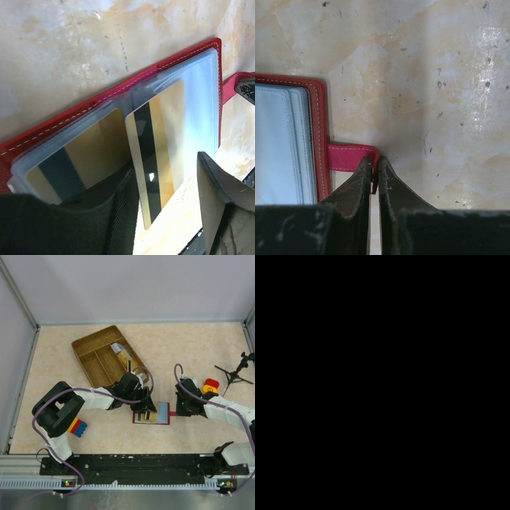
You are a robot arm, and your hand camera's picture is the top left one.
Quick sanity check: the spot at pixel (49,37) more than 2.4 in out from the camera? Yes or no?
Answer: Yes
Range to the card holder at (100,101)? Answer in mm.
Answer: 118 mm
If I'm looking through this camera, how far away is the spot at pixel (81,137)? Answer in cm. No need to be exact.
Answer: 11 cm
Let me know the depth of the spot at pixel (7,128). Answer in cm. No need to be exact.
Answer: 10 cm
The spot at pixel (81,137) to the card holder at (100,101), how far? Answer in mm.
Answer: 21 mm
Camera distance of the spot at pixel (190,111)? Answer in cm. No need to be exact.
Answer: 15 cm
